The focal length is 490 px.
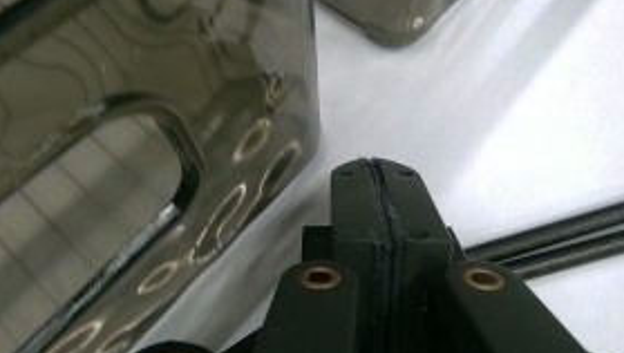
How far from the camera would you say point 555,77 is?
126 millimetres

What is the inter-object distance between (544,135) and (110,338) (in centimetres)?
10.9

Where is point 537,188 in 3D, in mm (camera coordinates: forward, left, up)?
(114, -54, -3)

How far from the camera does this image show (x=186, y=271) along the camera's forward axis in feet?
0.344

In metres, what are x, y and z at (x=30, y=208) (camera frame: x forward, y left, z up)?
(0.116, 0.067, -0.008)

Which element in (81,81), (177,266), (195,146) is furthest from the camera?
(177,266)

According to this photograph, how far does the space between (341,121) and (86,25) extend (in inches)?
3.27

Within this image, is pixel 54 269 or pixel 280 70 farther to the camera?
pixel 54 269

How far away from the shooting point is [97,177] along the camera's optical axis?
0.384ft

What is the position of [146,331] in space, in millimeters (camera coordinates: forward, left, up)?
(108, 36, -34)

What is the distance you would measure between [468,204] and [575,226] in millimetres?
25

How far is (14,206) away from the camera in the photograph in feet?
0.382

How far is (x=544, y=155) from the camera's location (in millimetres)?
117

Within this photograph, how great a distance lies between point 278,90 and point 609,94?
91mm

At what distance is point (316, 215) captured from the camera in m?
0.116

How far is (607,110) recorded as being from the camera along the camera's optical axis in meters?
0.121

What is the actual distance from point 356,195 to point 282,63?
26 mm

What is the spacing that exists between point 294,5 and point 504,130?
7.1cm

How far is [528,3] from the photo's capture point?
13.6cm

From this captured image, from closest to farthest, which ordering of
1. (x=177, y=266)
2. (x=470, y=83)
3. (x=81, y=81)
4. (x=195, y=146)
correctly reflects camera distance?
(x=81, y=81) < (x=195, y=146) < (x=177, y=266) < (x=470, y=83)

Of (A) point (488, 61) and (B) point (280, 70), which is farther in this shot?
(A) point (488, 61)

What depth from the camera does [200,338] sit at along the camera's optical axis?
0.107m
